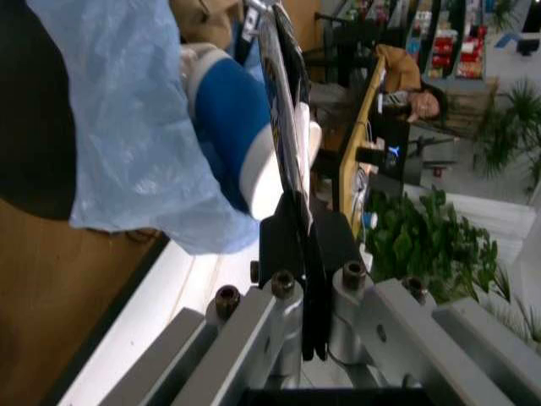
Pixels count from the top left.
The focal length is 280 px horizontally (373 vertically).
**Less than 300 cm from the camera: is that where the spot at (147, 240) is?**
Yes

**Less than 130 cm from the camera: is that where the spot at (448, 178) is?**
No

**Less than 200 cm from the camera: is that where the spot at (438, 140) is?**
No

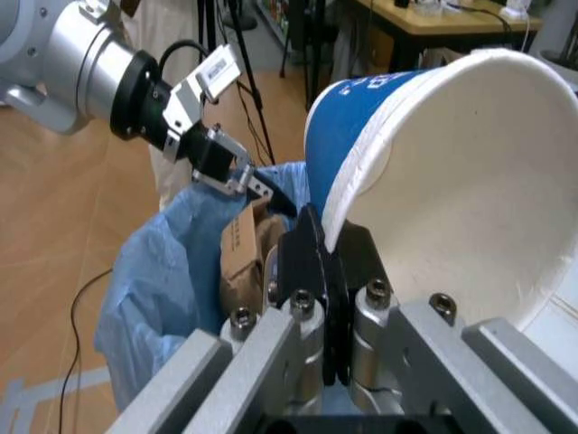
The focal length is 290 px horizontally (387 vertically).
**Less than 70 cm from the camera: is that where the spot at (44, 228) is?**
No

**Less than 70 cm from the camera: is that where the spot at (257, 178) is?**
Yes

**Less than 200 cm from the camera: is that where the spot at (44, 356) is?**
Yes

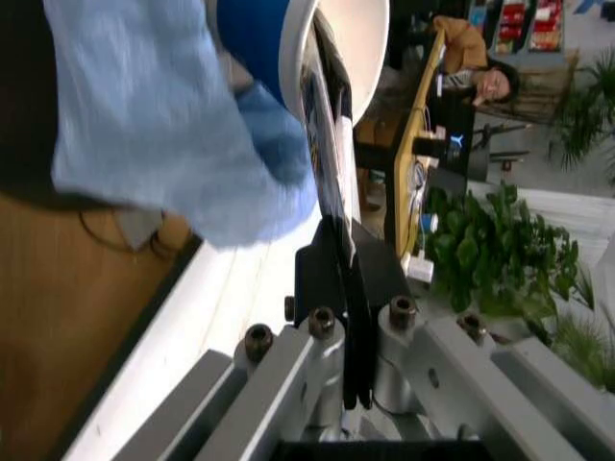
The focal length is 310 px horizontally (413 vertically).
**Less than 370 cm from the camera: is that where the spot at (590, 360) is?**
Yes

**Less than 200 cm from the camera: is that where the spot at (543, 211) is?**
No

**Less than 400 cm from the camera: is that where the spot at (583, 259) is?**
Yes

